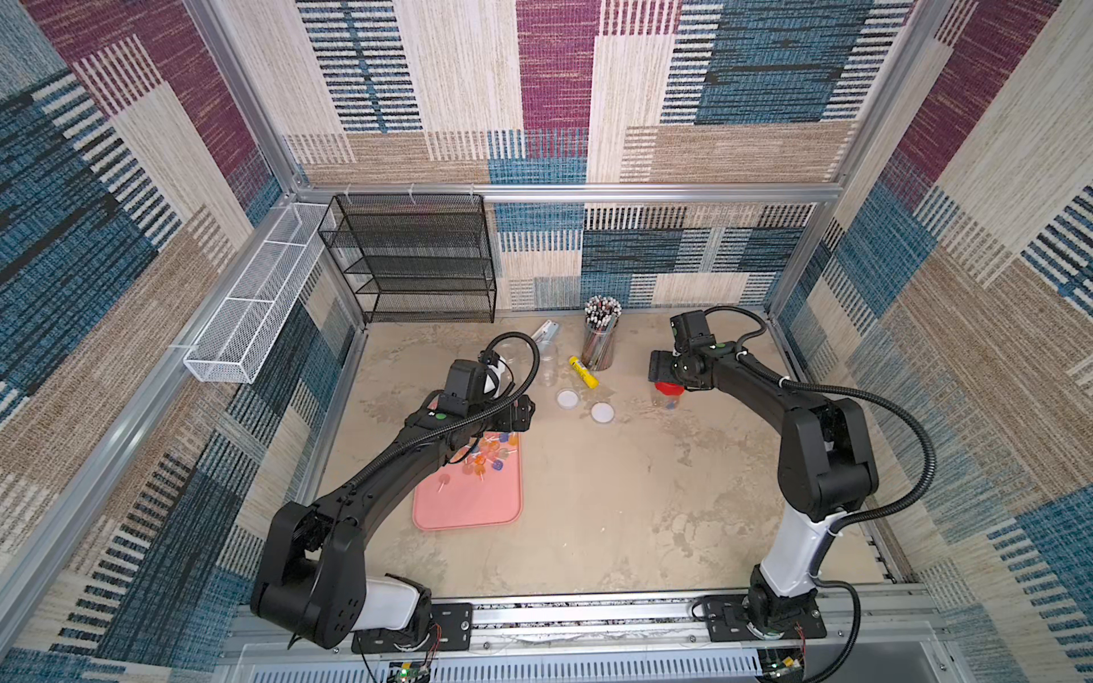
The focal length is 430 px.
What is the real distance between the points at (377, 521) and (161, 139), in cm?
64.6
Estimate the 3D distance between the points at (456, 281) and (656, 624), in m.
0.906
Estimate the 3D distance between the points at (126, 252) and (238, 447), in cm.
36.7
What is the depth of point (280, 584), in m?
0.427
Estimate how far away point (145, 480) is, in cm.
60.8
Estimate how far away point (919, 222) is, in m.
0.769
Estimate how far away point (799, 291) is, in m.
1.157
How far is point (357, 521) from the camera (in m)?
0.447
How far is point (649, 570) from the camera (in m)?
0.812
